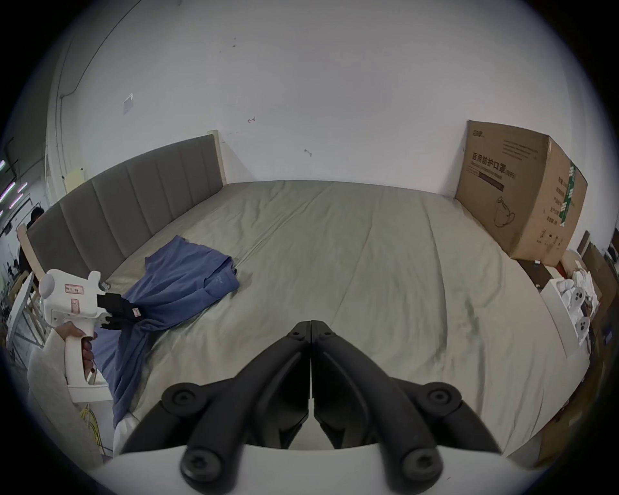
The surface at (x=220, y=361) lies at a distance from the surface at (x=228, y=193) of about 89.8 cm.
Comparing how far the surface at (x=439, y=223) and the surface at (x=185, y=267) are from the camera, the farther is the surface at (x=439, y=223).
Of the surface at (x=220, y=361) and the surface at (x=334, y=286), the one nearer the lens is the surface at (x=220, y=361).
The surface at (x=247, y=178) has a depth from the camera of 109.6 cm.
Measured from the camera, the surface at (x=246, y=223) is 61.9 cm away.
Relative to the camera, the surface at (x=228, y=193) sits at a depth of 93.2 cm.
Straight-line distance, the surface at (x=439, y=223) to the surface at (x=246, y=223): 73.1 cm.
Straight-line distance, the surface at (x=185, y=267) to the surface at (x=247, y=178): 83.6 cm.
